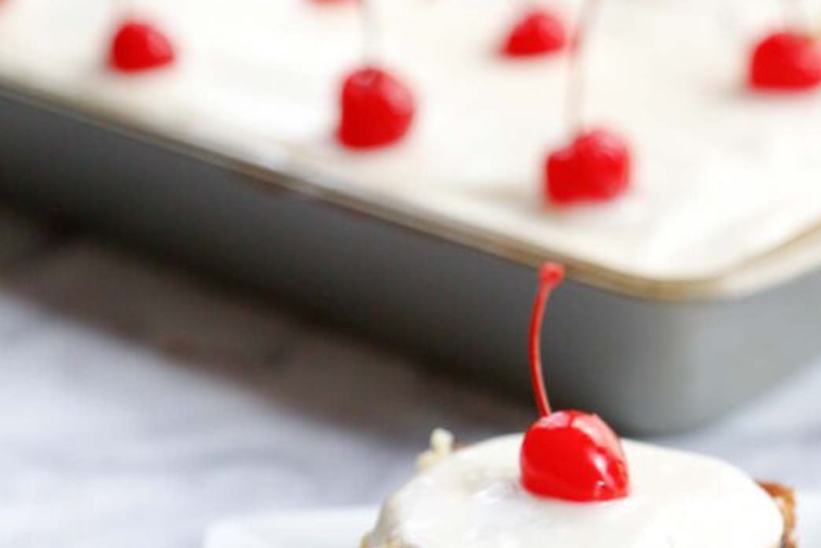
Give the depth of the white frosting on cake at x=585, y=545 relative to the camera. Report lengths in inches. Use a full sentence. Looking through the camera, the white frosting on cake at x=585, y=545 is about 17.1 in away.
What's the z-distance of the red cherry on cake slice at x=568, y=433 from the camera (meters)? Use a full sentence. The z-distance from the camera to the red cherry on cake slice at x=568, y=433 is 0.443 m.
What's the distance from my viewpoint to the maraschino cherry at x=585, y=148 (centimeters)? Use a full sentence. Seen from the camera, the maraschino cherry at x=585, y=148 lies at a depth of 58.5 cm.
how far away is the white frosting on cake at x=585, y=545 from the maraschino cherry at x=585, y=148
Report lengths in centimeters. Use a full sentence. Going straight from the maraschino cherry at x=585, y=148 to the white frosting on cake at x=585, y=545 covers 17.3 cm.
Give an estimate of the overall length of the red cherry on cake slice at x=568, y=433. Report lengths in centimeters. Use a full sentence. From one end to the other, the red cherry on cake slice at x=568, y=433 is roughly 4.1 cm.
